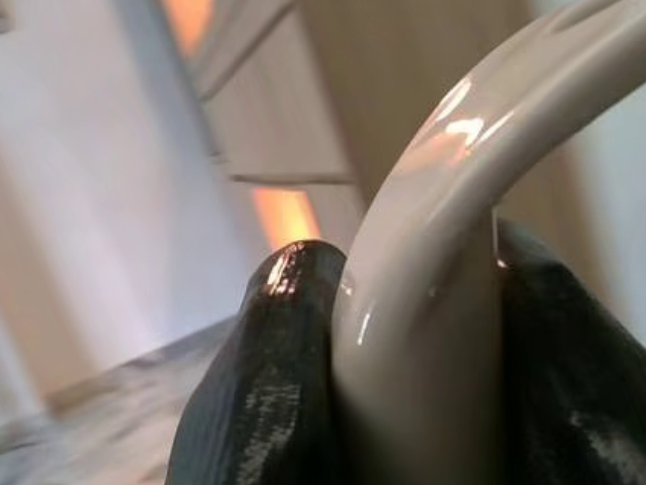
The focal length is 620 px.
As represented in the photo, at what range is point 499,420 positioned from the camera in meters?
0.064

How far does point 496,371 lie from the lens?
65mm

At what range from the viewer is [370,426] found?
2.60 inches

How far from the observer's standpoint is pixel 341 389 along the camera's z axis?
0.068m

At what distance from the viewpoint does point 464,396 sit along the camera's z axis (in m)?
0.064

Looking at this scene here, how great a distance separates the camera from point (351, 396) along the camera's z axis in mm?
67

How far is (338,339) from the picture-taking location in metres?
0.070

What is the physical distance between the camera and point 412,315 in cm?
6.2
